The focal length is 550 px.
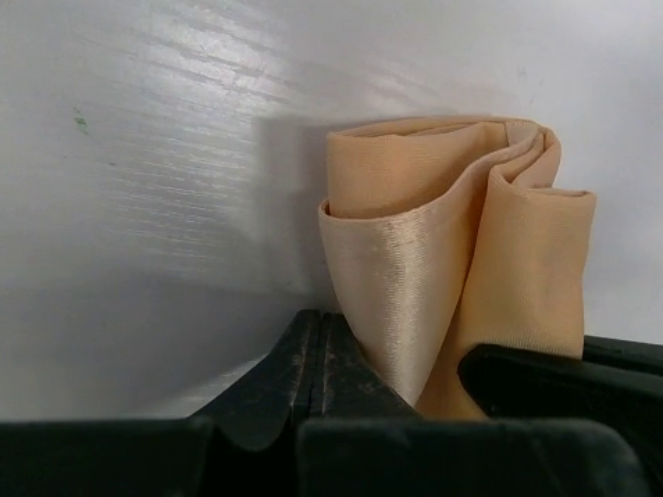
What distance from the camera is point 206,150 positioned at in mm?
120

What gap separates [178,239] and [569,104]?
130 mm

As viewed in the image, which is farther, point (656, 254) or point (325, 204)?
point (656, 254)

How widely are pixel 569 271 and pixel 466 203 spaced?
1.06 inches

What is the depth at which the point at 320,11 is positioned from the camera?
12.3 centimetres

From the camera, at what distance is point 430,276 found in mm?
119

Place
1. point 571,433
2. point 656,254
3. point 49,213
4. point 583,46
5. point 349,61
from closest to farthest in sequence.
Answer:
point 571,433 → point 49,213 → point 349,61 → point 583,46 → point 656,254

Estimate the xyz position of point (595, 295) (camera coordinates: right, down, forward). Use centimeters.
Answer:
(10.8, 1.9, 21.9)

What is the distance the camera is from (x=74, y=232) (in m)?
0.112

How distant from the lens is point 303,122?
12.9 centimetres

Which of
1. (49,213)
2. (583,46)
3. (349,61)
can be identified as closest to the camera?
(49,213)

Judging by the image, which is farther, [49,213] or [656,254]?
[656,254]

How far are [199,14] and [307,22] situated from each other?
0.025 m

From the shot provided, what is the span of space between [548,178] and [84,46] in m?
0.107

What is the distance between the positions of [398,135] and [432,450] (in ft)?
0.377

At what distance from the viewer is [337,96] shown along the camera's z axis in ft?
0.432

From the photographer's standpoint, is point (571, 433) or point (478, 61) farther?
point (478, 61)

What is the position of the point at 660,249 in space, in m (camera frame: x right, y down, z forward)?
(0.145, 0.000, 0.235)

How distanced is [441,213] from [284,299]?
0.049 meters

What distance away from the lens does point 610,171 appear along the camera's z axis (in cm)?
19.7

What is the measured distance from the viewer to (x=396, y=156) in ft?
0.410

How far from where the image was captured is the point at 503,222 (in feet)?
0.385

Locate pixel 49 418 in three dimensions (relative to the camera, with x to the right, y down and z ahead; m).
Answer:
(-0.063, 0.038, 0.121)
